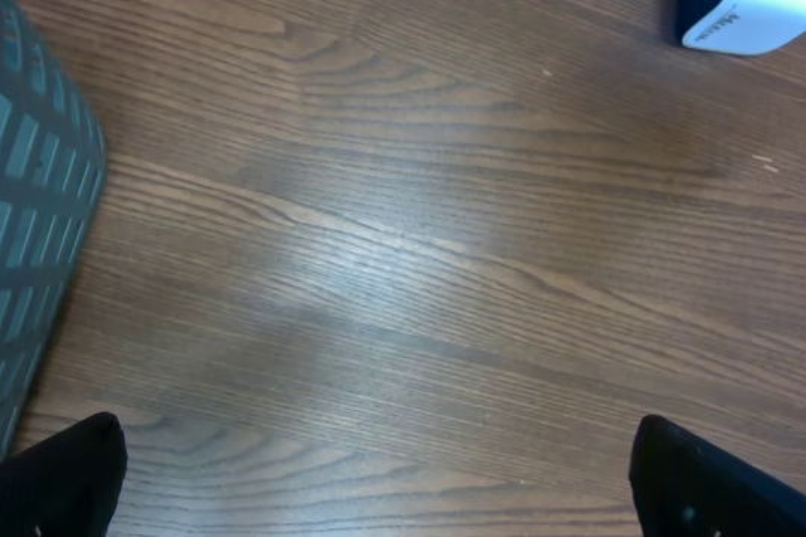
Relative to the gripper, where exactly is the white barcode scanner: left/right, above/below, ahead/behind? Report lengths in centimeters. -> 27.7 right / 7.7 up / 34.2 forward
